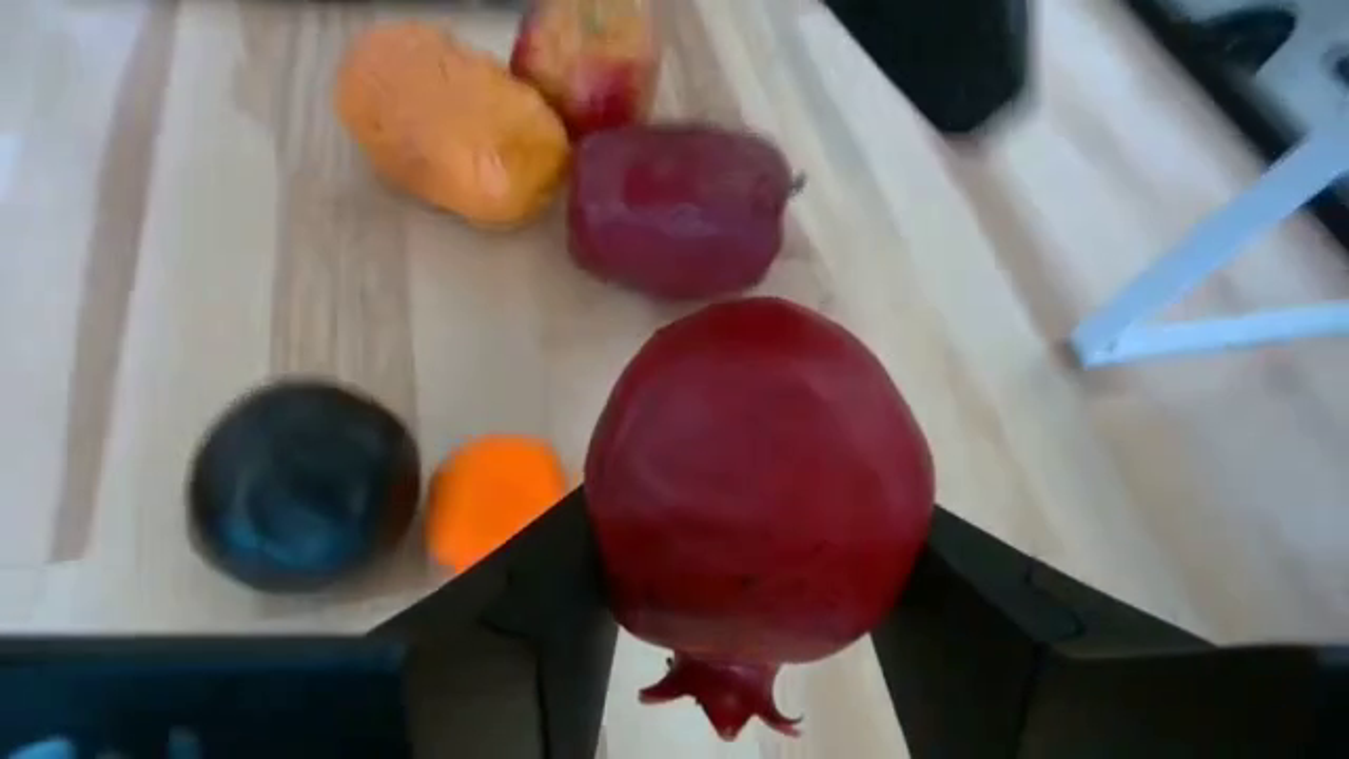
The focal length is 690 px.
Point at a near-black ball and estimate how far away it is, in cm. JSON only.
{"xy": [302, 483], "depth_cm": 16.4}
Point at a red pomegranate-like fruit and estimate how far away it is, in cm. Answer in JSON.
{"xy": [761, 485], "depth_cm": 7.4}
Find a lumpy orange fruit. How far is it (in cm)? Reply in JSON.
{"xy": [450, 121], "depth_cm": 24.1}
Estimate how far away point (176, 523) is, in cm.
19.8
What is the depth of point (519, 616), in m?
0.06
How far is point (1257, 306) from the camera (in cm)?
34.4
